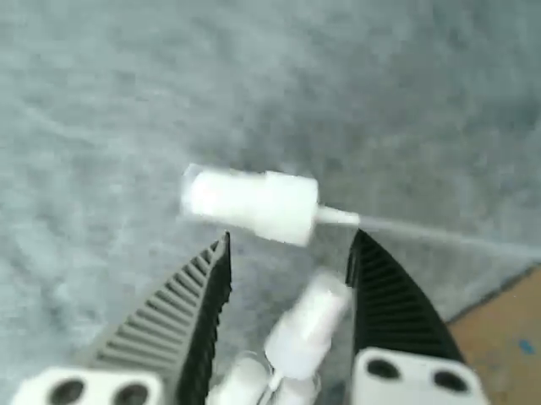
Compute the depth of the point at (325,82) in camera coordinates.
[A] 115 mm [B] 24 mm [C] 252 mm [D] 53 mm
A
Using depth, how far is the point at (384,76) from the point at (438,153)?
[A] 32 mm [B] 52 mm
A
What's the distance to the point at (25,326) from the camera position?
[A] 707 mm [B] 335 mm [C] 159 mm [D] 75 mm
C
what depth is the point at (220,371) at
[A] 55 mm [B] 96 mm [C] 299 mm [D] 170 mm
D
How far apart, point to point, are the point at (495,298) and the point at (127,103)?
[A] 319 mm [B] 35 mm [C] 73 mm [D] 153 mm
D
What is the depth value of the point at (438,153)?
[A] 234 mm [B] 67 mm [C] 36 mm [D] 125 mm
D
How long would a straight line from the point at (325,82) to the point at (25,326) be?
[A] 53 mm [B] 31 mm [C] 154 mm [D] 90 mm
C
